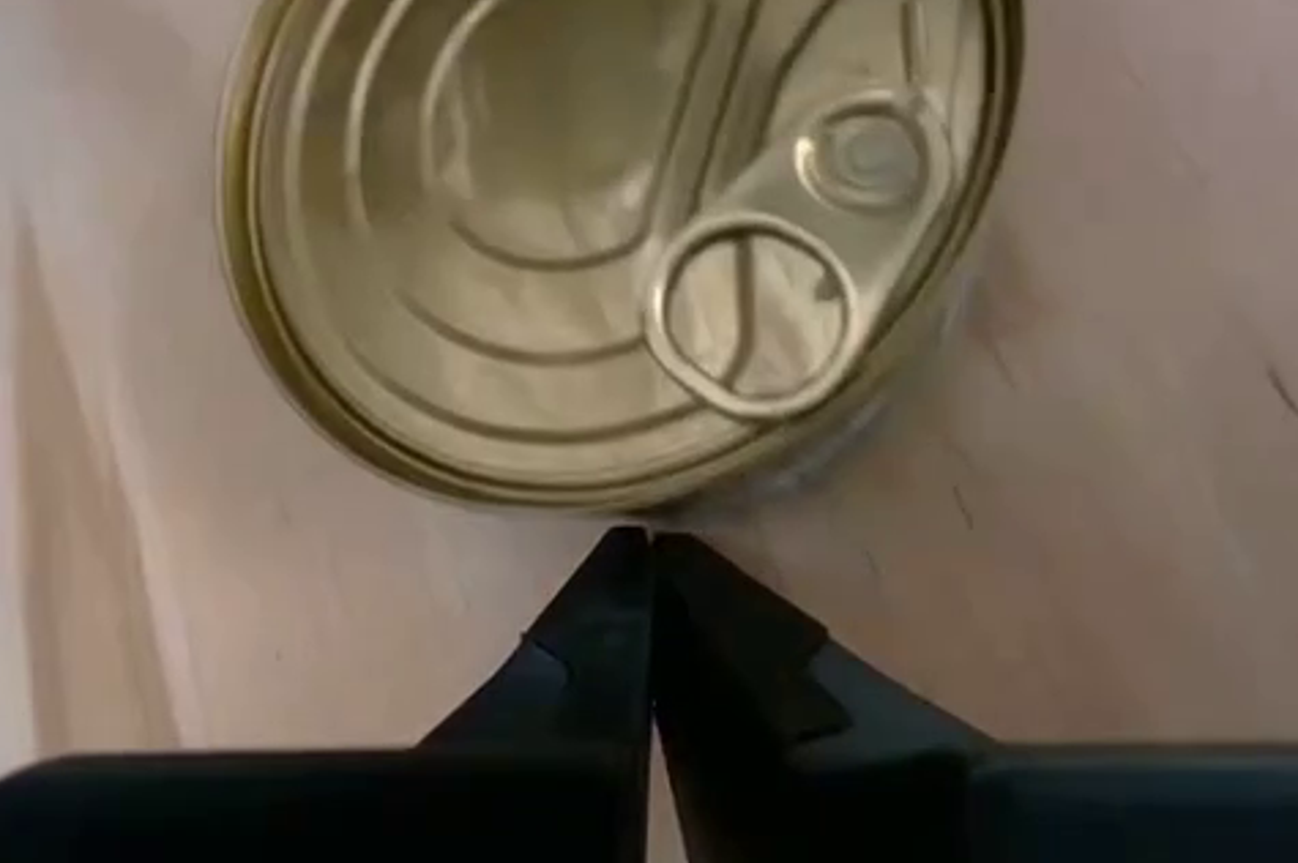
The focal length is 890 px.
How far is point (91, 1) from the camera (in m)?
0.166
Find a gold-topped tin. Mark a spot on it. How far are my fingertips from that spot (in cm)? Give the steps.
Where the fingertips would meet: pixel (659, 566), depth: about 10.9 cm
Gold-topped tin: pixel (616, 137), depth: about 9.9 cm
Ahead = object depth - fingertip depth = 9.9 - 10.9 = -1.0 cm
Right of the fingertips: about -0.6 cm
Down from the fingertips: about -5.0 cm
Distance = sqrt(ahead^2 + right^2 + down^2) = sqrt((-1.0)^2 + (-0.6)^2 + (-5.0)^2) = 5.1 cm
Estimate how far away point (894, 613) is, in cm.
10.1
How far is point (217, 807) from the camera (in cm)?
3.5
